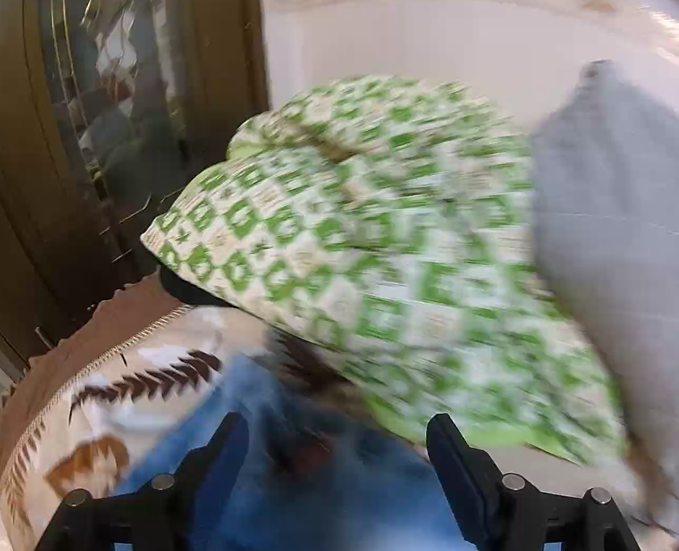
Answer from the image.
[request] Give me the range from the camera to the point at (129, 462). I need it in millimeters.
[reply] I'd say 221 mm.
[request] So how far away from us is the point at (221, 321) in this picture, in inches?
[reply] 15.5 in or so.
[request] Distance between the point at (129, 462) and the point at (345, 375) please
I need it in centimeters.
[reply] Looks like 24.3 cm.
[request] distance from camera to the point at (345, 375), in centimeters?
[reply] 32.5 cm.
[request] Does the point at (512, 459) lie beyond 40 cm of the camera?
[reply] No
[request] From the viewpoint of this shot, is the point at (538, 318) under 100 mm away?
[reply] No
